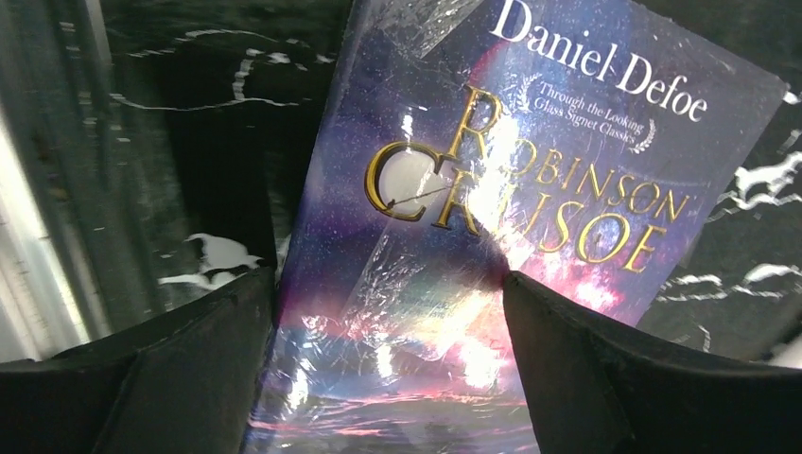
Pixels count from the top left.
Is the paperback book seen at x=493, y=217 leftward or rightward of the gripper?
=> right
